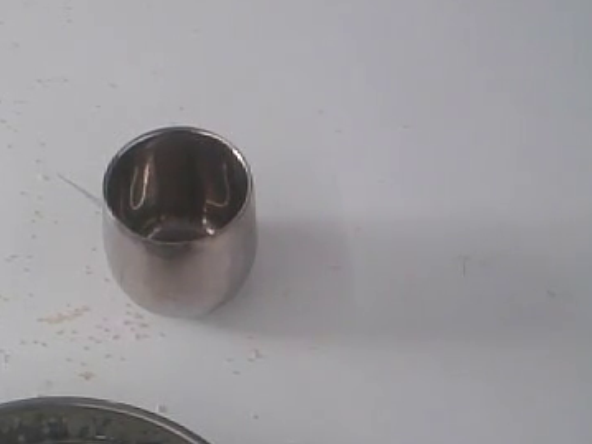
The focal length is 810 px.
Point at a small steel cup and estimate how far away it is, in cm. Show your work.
Pixel: (177, 185)
Endpoints: (180, 127), (180, 316)
Size in pixels = 316 − 127 = 189 px
Real size ≈ 9.0 cm
Depth = focal length × real size ÷ size in pixels = 810 × 9.0 ÷ 189 = 38.6 cm
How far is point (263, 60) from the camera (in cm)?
50.8
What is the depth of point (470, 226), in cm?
43.4
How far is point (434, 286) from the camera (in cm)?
41.7
